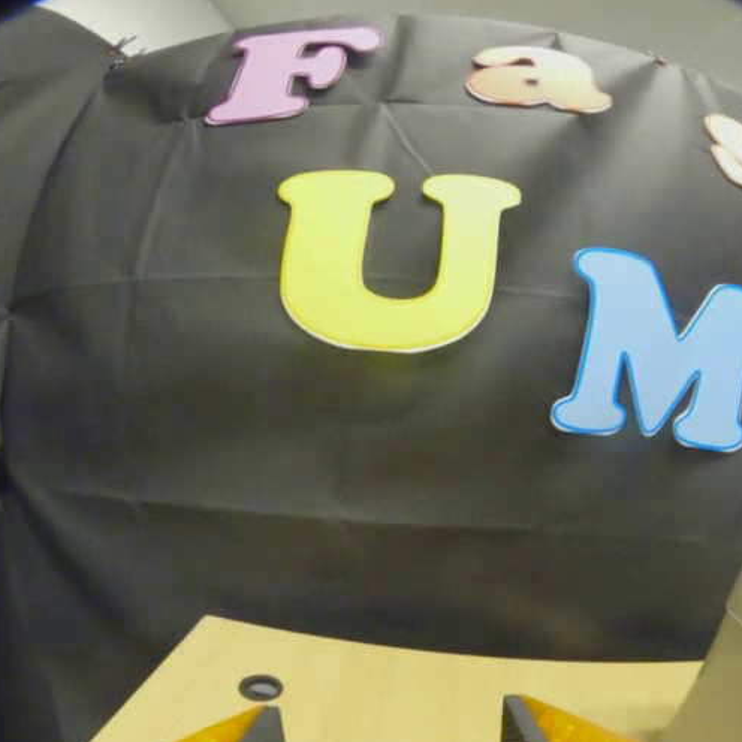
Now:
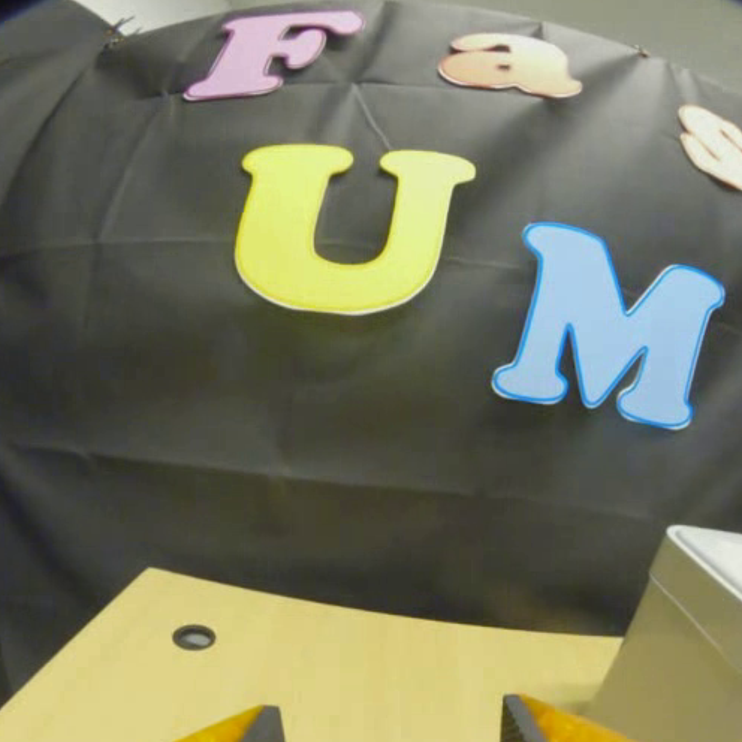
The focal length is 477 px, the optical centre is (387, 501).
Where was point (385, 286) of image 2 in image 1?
[440, 321]
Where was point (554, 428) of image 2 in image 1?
[613, 459]
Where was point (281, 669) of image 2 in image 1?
[350, 713]
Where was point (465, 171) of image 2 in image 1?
[510, 195]
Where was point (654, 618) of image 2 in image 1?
[731, 645]
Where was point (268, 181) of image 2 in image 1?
[308, 211]
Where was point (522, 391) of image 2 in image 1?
[581, 423]
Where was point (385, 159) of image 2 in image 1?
[427, 184]
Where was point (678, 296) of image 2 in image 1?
[727, 317]
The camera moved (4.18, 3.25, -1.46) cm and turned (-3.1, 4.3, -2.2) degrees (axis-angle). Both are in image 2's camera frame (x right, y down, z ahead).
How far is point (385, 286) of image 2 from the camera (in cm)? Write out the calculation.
Same point in image 1: (440, 321)
Lens distortion: too large to triangulate
Estimated depth ≈ 65.3 cm
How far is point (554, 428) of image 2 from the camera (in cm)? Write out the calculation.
Same point in image 1: (613, 459)
Lens distortion: too large to triangulate
Estimated depth ≈ 72.4 cm
